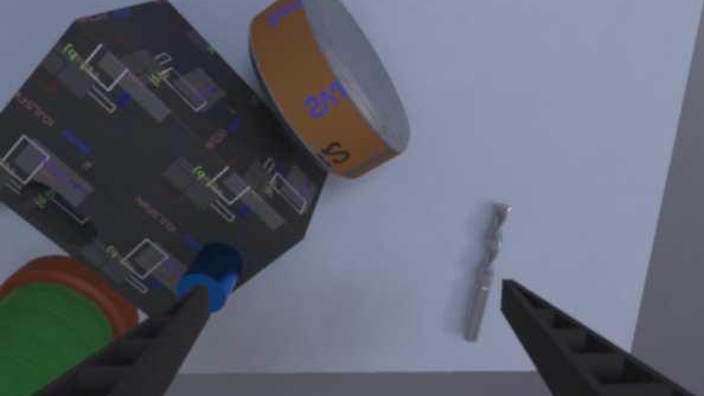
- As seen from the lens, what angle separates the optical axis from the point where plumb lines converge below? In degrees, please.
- 28°
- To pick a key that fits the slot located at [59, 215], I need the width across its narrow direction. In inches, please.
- 0.8 inches
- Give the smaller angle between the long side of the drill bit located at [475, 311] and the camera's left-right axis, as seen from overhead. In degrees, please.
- 86°
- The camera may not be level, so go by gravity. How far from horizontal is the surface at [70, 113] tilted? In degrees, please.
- 0°
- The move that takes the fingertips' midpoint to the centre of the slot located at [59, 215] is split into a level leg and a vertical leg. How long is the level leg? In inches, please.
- 5.8 inches
